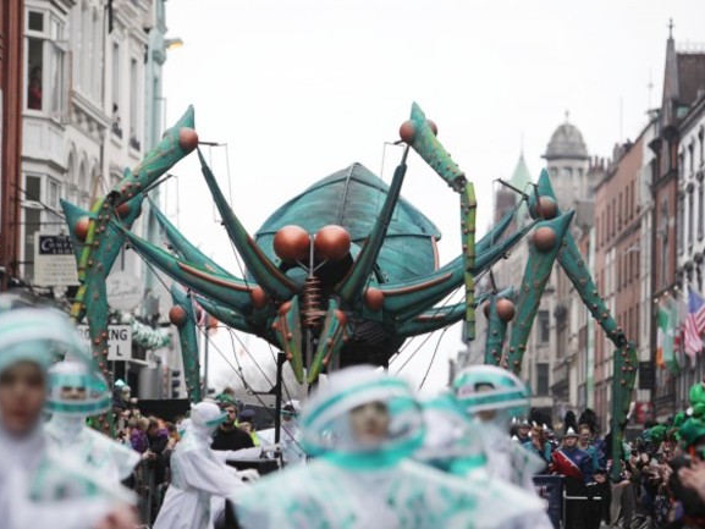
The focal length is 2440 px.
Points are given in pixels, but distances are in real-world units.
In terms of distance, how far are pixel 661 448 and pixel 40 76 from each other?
20.6 m

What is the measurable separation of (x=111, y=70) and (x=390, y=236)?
30.1m

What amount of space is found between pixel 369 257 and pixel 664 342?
2076 inches

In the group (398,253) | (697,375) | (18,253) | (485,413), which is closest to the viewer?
(485,413)

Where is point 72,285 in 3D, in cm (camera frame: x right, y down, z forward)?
(-509, 38, 4434)

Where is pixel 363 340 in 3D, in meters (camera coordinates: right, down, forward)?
(0.12, 0.84, 27.19)

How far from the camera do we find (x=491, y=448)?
13110 mm

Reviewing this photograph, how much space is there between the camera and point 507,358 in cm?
2566

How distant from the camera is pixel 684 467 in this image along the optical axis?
43.0 feet

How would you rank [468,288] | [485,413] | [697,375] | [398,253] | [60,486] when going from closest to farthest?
[60,486] → [485,413] → [468,288] → [398,253] → [697,375]

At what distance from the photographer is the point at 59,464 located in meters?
8.65

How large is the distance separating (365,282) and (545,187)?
2.37m

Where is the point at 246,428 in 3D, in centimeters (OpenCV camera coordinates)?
(-119, 183, 2722)

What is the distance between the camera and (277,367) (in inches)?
984

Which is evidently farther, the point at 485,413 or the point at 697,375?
the point at 697,375

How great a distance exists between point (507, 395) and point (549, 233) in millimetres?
12502

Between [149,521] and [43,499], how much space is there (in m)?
18.1

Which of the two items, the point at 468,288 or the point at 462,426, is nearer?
the point at 462,426

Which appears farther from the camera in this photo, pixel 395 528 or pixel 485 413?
pixel 485 413

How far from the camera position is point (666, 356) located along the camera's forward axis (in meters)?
75.1

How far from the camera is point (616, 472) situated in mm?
27207

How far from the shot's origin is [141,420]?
94.3 ft

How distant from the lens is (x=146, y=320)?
60494 mm
